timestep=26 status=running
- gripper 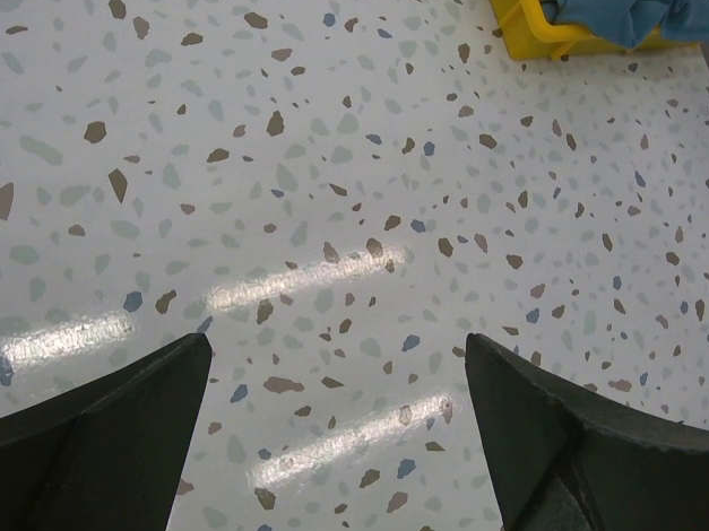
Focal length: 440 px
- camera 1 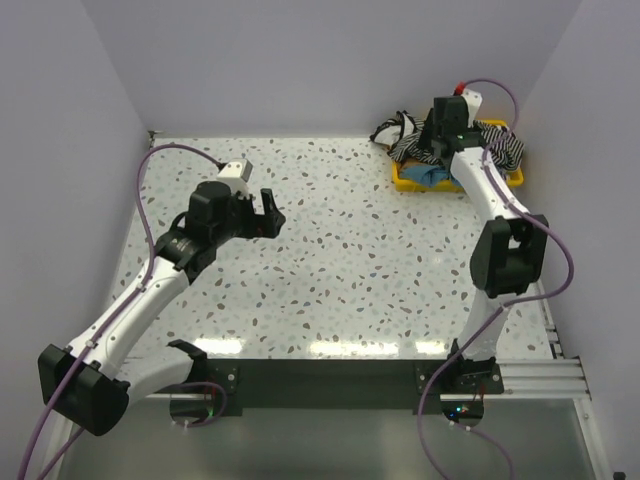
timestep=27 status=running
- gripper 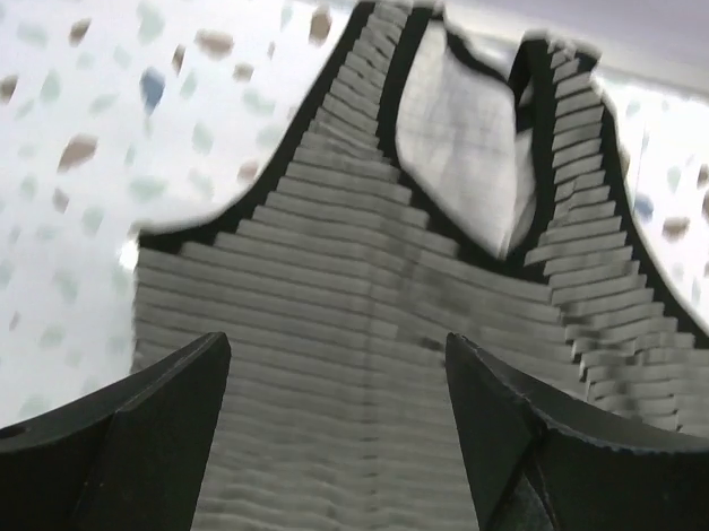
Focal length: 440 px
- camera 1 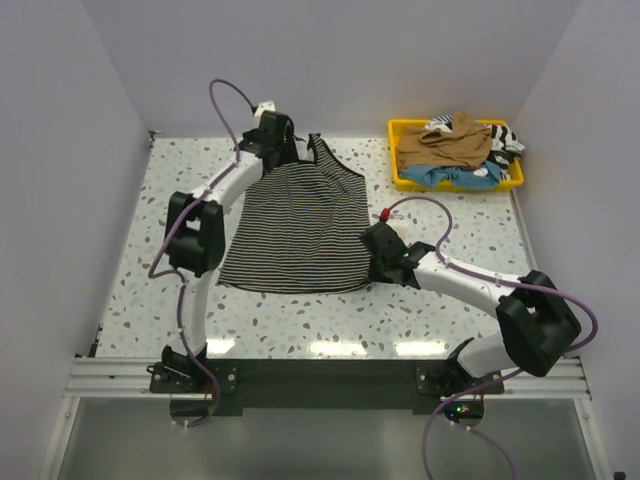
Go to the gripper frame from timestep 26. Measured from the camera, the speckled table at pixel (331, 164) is sixteen inches away.
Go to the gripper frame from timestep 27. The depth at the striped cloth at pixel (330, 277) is ten inches.
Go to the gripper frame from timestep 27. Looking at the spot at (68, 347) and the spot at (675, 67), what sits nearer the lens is the spot at (68, 347).
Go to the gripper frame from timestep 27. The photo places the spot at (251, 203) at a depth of ten inches.
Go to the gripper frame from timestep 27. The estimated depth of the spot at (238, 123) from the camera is ten inches.
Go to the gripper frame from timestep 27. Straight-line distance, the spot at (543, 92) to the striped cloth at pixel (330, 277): six inches.
